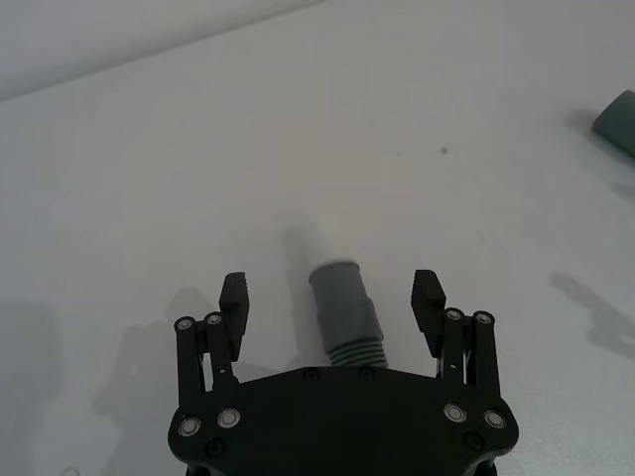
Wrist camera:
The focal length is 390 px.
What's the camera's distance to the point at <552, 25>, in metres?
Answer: Roughly 0.367 m
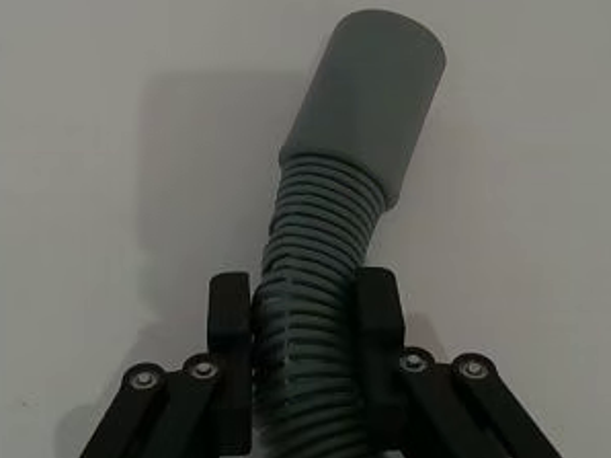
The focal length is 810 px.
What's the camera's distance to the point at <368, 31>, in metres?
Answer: Roughly 0.184 m
